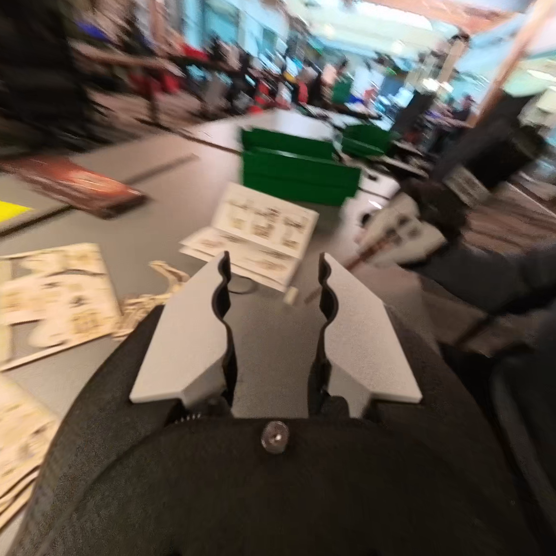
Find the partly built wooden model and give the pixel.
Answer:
[150,301]

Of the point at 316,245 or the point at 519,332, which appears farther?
the point at 519,332

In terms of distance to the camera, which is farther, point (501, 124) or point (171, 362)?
point (501, 124)

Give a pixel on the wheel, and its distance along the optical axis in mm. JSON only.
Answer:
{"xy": [365, 255], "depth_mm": 223}

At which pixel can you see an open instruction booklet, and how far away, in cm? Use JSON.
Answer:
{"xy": [259, 234], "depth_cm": 40.6}

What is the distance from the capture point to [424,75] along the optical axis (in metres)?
4.72

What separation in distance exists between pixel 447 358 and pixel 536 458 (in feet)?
0.61

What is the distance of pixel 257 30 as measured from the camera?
4916 mm

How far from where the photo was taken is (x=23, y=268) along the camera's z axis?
0.899ft

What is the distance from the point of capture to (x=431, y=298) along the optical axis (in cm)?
153.8

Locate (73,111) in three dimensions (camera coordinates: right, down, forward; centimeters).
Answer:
(-142.5, -116.2, 162.7)

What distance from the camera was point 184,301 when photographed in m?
0.09

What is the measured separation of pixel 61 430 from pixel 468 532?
85mm

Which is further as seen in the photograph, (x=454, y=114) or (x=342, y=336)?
(x=454, y=114)

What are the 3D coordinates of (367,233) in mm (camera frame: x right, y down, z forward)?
(90, -45, 233)

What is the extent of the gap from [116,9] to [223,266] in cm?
594.9

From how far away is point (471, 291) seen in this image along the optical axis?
0.36 m

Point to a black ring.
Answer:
(240, 285)

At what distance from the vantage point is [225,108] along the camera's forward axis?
4290 millimetres

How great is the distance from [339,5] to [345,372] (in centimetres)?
694.6

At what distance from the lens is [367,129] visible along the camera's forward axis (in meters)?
1.21

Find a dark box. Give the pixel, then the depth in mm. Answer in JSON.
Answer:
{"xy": [84, 186], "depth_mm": 397}
